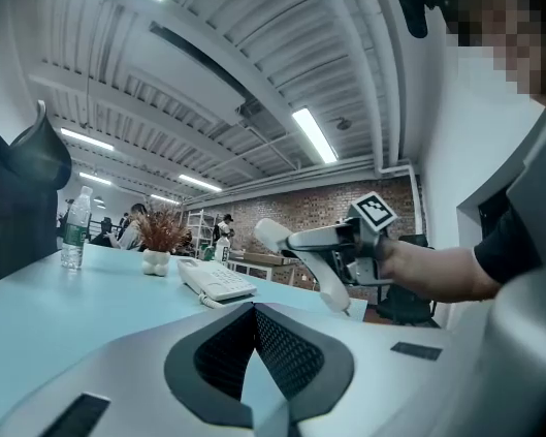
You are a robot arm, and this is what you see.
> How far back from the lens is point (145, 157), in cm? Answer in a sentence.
In camera coordinates, point (145, 157) has a depth of 301.1cm.
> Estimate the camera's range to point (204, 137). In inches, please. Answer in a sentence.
From where the picture was taken, point (204, 137) is about 109.3in away.
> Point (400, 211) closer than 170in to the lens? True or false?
true
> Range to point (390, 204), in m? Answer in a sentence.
The estimated depth of point (390, 204) from the camera is 2.685m.
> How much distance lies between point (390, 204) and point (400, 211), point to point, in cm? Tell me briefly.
Straight-line distance, point (390, 204) to point (400, 211): 23.9cm.
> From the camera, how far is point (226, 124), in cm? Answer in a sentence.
The distance from the camera to point (226, 124) is 253.3cm.
